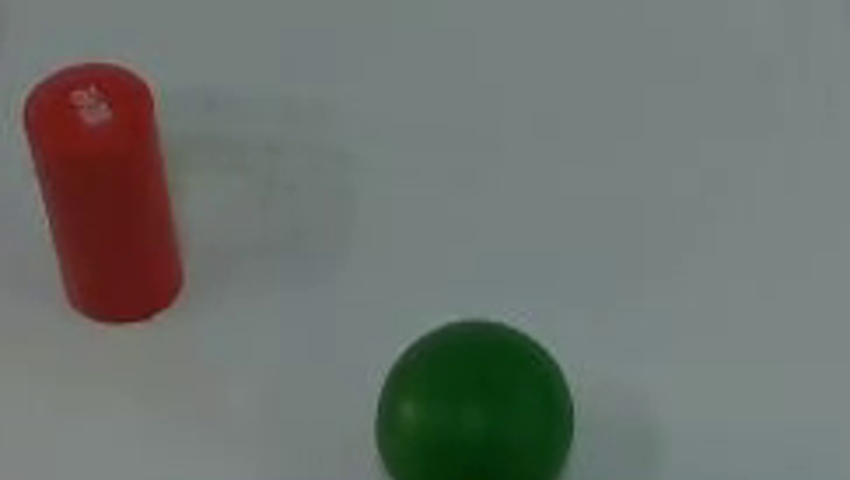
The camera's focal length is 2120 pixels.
[INFO] measured depth of the cylinder at x=103, y=194: 0.477 metres
[INFO] the cylinder at x=103, y=194 width, estimated: 0.030 metres
[INFO] Distance (the cylinder at x=103, y=194, the ball at x=473, y=418): 0.100 metres
